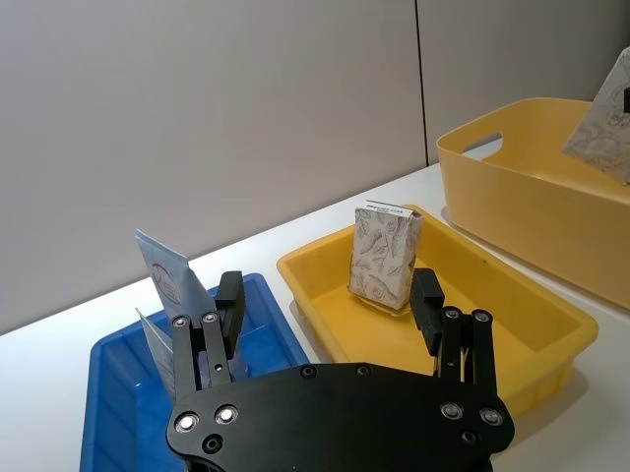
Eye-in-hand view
I need to know which of the spot at pixel x=155, y=120 and the spot at pixel x=237, y=218 is farther from the camera. -> The spot at pixel x=237, y=218.
Is it the spot at pixel x=560, y=368 or the carton at x=386, y=259 that's farther from the camera? -> The carton at x=386, y=259.
What's the distance from my viewpoint to the spot at pixel x=577, y=322? A rough figure will do. -> About 29 centimeters.
What distance separates the spot at pixel x=151, y=219 from the camera? A rough figure will do. -> About 52 centimeters.
quick check: the spot at pixel x=521, y=323 or the spot at pixel x=175, y=141 closer to cam? -> The spot at pixel x=521, y=323.
How far is the spot at pixel x=151, y=219 located from the carton at x=386, y=259? A rough figure will do. -> About 32 centimeters.
